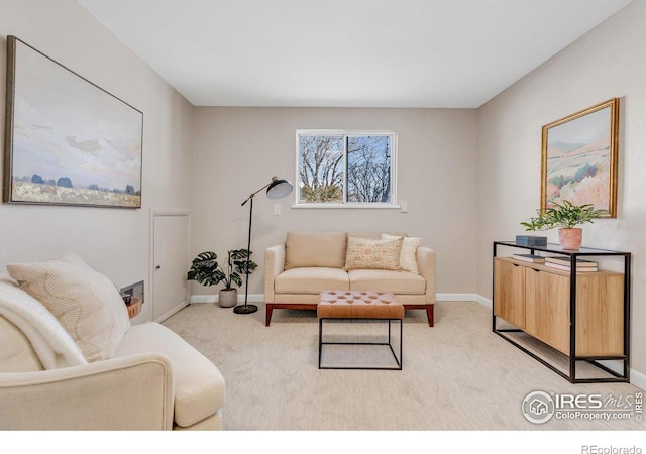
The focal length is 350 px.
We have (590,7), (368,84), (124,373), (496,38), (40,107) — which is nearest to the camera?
(124,373)

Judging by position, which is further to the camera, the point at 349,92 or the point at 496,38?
the point at 349,92

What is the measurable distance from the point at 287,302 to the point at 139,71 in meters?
2.41

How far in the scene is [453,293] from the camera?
4246 millimetres

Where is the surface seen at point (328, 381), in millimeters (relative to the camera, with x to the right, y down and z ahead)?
(34, 955, 2133)

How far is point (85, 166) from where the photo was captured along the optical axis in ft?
7.24

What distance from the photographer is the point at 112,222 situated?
2561 mm

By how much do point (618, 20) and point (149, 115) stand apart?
359cm

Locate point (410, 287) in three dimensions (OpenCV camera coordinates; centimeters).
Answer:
(83, 57, 329)

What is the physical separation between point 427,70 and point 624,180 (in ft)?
5.80

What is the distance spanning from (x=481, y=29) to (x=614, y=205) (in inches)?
58.8

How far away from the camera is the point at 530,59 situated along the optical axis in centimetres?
293

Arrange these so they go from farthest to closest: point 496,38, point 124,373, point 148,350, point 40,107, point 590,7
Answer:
point 496,38 > point 590,7 > point 40,107 > point 148,350 > point 124,373

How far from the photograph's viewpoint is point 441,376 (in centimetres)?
221

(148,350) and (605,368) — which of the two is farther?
(605,368)

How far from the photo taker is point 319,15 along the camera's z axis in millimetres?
2311

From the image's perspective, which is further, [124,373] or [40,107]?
[40,107]

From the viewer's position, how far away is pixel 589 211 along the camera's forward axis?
7.79ft

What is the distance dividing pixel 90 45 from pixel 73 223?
47.0 inches

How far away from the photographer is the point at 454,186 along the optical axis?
4.24m

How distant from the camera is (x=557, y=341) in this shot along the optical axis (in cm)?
226

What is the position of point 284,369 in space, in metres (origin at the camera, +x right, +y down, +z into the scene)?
(-0.26, 0.95, 2.31)

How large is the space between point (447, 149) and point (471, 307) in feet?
6.19
